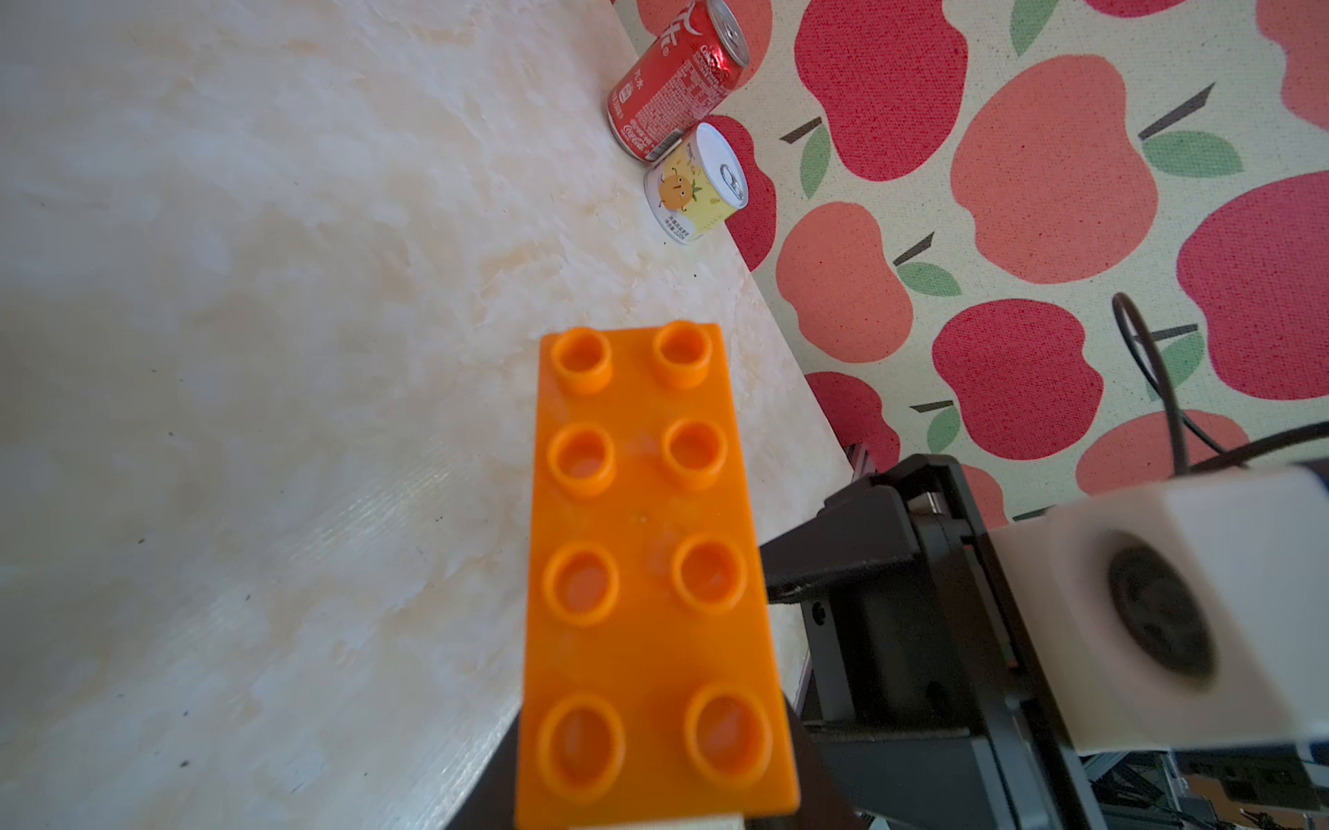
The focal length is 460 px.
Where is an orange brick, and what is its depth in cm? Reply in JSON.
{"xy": [630, 387], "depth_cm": 7.4}
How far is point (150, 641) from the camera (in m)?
0.140
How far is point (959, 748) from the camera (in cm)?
10.5
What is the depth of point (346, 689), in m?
0.169
